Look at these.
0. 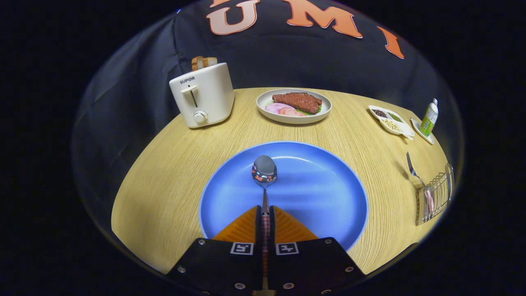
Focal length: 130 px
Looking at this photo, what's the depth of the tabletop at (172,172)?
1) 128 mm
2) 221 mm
2
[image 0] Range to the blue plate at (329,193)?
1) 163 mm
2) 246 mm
1
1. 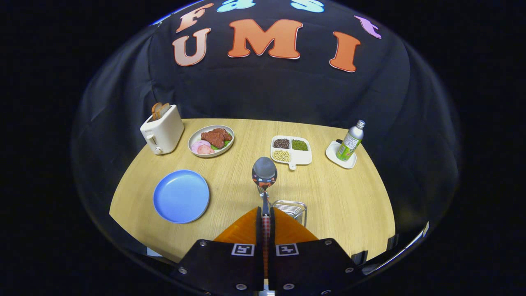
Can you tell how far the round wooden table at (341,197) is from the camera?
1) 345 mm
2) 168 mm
1
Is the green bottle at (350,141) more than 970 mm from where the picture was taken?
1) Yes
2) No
2
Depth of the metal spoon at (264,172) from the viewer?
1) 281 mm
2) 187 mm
2
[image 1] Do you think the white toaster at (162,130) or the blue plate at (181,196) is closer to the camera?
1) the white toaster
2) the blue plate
2
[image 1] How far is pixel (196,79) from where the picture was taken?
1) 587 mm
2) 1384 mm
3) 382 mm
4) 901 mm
1
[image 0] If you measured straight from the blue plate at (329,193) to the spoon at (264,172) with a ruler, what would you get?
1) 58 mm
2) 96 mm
2
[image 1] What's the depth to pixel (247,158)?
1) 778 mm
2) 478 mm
2
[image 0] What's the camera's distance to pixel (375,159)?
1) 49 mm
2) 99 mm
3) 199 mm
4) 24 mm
3
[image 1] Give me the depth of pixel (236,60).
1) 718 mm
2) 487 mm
2
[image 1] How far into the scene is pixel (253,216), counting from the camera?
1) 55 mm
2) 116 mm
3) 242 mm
2
